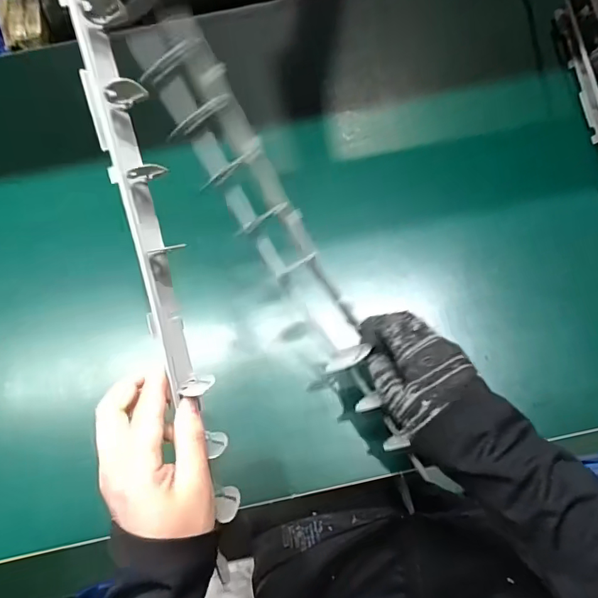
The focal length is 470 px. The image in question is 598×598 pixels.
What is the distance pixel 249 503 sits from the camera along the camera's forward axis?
457 millimetres

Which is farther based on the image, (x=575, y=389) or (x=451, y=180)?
(x=451, y=180)

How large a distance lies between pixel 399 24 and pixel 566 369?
46.5 cm

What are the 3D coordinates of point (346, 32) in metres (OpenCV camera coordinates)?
(0.060, -0.339, 0.600)

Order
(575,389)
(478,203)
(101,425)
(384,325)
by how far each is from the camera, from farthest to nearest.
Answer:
1. (478,203)
2. (575,389)
3. (384,325)
4. (101,425)

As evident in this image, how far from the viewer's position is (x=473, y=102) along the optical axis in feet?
1.92

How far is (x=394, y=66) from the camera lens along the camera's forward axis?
1.953 feet

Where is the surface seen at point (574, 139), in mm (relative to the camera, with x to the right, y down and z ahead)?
(325, -189, 562)

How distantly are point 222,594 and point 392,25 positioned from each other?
75.6 cm

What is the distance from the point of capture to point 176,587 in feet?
0.89

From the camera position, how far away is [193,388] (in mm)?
308

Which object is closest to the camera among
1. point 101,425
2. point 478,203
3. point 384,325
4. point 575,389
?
point 101,425

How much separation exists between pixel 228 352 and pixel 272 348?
0.151ft

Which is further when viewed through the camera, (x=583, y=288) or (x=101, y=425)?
(x=583, y=288)

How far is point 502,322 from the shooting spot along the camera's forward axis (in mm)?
532

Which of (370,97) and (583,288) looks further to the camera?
(370,97)

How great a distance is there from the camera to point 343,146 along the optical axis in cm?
57.4

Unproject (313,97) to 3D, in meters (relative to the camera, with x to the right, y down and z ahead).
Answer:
(0.017, -0.251, 0.586)

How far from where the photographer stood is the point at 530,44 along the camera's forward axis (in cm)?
59.5

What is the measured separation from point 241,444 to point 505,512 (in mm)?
248

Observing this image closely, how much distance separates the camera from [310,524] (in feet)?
1.71

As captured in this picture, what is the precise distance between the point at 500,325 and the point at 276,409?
266 millimetres

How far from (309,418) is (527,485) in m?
0.21
